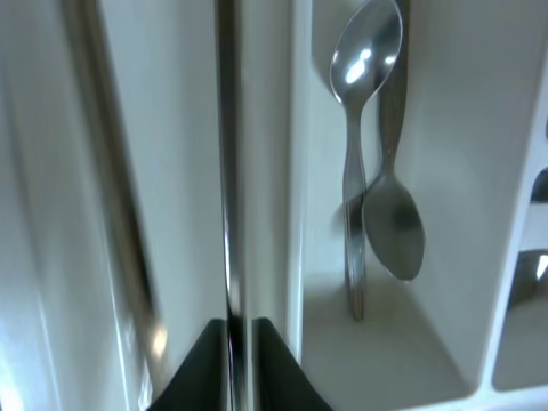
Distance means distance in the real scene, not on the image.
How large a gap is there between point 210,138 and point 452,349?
0.449ft

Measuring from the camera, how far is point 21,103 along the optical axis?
0.415ft

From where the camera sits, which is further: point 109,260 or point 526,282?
point 526,282

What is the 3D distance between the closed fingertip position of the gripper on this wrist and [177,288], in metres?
0.077

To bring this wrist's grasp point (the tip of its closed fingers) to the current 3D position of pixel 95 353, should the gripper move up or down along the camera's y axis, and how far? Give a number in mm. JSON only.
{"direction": "down", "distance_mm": 33}

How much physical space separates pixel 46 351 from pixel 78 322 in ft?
0.061

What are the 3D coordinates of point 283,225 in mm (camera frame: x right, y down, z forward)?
(3, 7, 132)

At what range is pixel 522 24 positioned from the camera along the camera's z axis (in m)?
0.127

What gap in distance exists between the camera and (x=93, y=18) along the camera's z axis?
12.5 centimetres

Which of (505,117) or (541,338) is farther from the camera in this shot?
(541,338)

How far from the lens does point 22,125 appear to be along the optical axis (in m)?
0.128

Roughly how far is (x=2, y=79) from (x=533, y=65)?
0.180 meters

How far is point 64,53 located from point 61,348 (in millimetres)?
122

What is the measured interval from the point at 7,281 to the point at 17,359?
0.037 metres

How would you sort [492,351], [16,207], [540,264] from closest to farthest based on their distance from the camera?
1. [16,207]
2. [492,351]
3. [540,264]

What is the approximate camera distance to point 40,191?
5.34 inches

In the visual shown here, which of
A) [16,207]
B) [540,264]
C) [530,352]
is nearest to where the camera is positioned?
[16,207]

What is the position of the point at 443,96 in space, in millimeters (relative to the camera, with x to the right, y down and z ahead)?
(67, -44, 153)

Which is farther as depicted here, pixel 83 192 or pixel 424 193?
pixel 424 193

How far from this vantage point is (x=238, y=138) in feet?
0.496

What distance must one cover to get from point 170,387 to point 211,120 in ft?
0.357

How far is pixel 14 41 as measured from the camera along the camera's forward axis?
12.0 cm

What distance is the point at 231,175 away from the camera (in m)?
0.155

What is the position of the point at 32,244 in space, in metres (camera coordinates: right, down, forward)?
(-0.096, 0.016, 0.139)

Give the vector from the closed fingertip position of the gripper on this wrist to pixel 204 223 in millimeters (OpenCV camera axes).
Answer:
(-21, -26, 64)

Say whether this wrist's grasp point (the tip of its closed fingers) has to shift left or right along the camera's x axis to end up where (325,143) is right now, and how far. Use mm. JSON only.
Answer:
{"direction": "right", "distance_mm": 31}

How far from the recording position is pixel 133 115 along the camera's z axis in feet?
0.455
